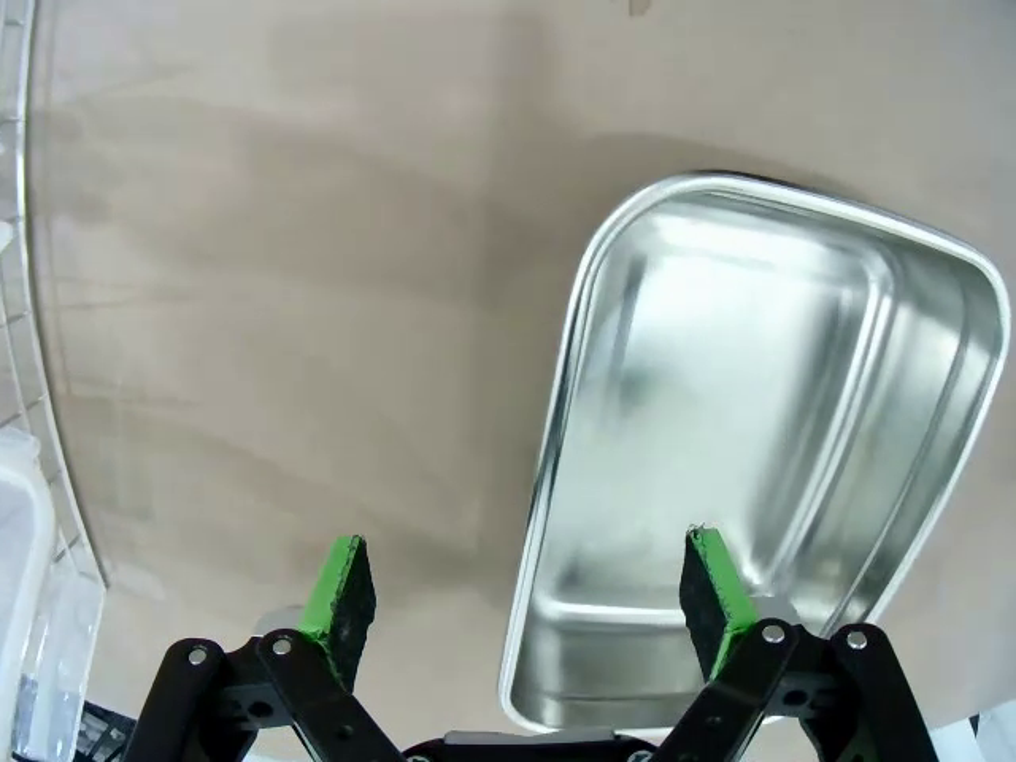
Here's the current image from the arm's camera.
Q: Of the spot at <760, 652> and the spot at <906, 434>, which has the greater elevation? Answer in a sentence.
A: It's the spot at <760, 652>.
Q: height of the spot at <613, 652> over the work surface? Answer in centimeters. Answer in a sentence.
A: Its height is 1.9 centimeters.
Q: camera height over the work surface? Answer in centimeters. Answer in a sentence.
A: It's 16.4 centimeters up.
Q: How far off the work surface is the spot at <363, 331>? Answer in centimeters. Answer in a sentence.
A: Its height is 0.0 centimeters.
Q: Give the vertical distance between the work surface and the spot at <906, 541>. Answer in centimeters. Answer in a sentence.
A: Its height is 5.0 centimeters.
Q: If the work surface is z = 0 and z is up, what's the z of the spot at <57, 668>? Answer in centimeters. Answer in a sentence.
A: Its height is 9.3 centimeters.
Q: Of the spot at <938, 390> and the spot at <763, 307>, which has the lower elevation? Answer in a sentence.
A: It's the spot at <763, 307>.
